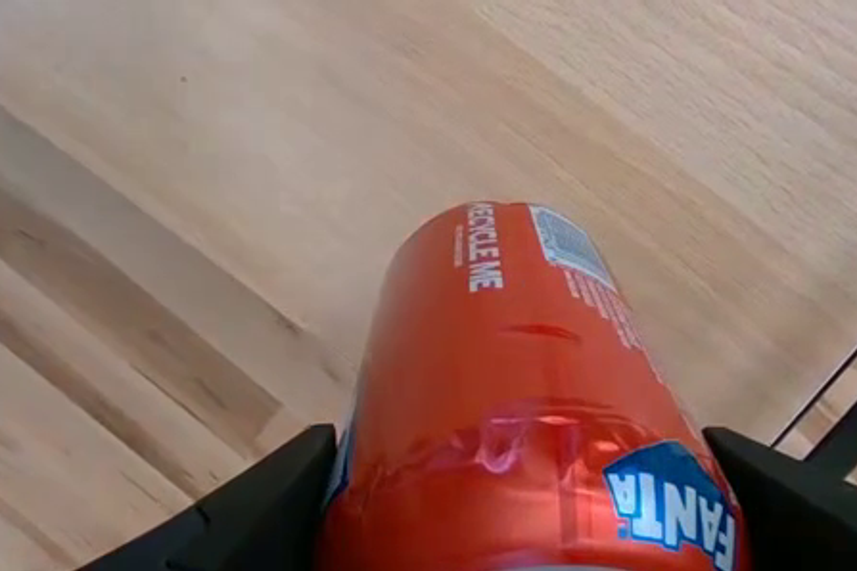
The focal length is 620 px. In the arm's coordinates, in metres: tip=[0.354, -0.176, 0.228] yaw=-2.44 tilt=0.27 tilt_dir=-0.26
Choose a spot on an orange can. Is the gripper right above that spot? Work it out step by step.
Orange can: at (522, 481)
Going straight down, the gripper lands at: (537, 450)
Offset right in the picture ≈ 0.000 m
Offset up in the picture ≈ 0.008 m, ignoring height (the point only appears below the landing spot because of the viewpoint)
Picture right, in the arm's axes = (cos(yaw), sin(yaw)) = (cos(-2.44), sin(-2.44)) = (-0.764, -0.645)
Picture up, in the arm's axes = (-sin(yaw), cos(yaw)) = (0.645, -0.764)
Move = offset right × picture right + offset up × picture up = 0.000 × (-0.764, -0.645) + 0.008 × (0.645, -0.764) = (0.005, -0.006) m
Goal = tip + move = (0.354, -0.176) + (0.005, -0.006) = (0.359, -0.182) m
Length of the move = √(0.005² + (-0.006)²) = 0.008 m
Lined up (within 0.02 m)? 0.008 < 0.02, so yes
